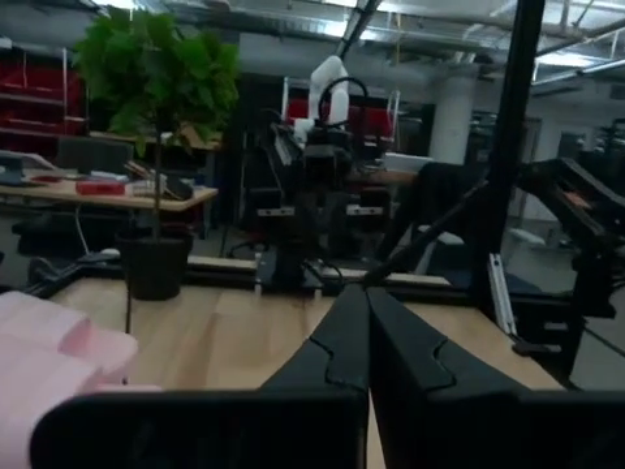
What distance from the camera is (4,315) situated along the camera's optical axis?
0.36 metres

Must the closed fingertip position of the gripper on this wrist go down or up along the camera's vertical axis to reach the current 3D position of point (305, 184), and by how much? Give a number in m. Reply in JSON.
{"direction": "up", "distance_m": 0.090}

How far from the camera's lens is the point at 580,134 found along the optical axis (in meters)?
4.89

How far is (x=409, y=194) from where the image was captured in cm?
245.0

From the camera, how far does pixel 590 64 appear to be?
4.75m

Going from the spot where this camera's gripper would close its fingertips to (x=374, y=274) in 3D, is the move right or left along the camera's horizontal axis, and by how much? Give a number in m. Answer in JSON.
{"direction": "right", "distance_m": 0.103}

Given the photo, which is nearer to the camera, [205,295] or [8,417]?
[8,417]

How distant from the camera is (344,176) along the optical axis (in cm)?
59.2

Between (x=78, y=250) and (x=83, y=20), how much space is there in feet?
9.31

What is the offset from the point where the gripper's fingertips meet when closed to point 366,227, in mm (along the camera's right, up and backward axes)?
(63, 30, -486)

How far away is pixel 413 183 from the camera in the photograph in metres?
2.49

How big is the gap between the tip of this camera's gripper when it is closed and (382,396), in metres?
0.03

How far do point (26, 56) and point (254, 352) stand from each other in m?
4.45

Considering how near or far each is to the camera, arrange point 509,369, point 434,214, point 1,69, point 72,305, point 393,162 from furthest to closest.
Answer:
point 1,69, point 393,162, point 434,214, point 72,305, point 509,369

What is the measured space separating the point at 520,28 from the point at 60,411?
0.85m

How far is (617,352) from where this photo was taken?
274.0cm

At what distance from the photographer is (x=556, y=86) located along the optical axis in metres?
4.86

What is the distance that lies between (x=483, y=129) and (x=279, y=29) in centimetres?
260.6

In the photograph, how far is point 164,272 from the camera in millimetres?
680

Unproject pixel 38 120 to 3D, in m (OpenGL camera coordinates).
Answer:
(-2.356, 0.980, -3.683)

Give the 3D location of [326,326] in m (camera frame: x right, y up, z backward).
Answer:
(0.003, -0.018, -0.082)

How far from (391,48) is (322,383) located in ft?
17.41

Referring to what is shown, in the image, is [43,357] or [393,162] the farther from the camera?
[393,162]

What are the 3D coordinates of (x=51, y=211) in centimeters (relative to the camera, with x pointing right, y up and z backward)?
(-169.3, 14.7, -277.5)

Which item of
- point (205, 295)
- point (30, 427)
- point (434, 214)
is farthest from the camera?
point (434, 214)

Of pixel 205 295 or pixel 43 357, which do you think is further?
pixel 205 295

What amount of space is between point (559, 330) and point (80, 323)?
816 mm
